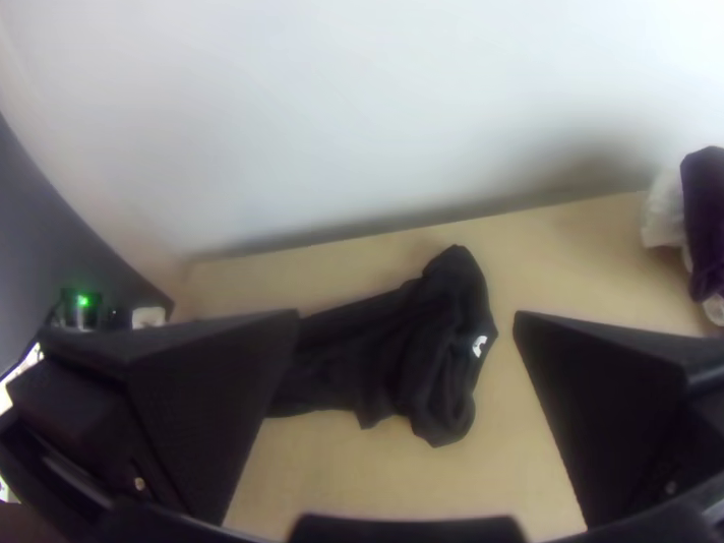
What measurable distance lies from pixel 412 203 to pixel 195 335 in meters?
0.680

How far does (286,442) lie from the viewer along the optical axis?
46.7 centimetres

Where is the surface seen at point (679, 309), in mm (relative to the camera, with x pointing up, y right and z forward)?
(-61, 374, 288)

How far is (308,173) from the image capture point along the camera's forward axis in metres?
0.709

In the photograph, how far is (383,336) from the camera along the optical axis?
477mm

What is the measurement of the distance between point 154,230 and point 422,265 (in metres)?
1.042

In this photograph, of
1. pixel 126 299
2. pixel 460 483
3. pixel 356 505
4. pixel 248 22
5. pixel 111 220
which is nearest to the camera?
pixel 460 483

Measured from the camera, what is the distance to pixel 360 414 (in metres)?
0.422

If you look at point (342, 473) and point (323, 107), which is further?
point (323, 107)

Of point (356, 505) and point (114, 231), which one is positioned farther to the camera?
point (114, 231)

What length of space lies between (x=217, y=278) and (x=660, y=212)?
894 mm

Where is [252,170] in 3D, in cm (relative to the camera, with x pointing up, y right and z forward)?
(22.0, -25.2, 73.9)

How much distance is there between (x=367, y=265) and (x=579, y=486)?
537 millimetres

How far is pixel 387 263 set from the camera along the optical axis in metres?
0.575

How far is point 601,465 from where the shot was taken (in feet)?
0.182

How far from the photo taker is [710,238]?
20.4 centimetres

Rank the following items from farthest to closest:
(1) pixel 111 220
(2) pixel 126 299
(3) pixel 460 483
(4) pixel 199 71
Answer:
(2) pixel 126 299
(1) pixel 111 220
(4) pixel 199 71
(3) pixel 460 483

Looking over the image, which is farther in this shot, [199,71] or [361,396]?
[199,71]

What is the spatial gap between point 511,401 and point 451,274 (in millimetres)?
190

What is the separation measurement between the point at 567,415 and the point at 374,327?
426 millimetres

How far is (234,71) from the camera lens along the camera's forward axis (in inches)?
21.00

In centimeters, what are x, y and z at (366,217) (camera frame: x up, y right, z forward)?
(12.2, 1.0, 78.3)

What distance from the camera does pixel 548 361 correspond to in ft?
0.271
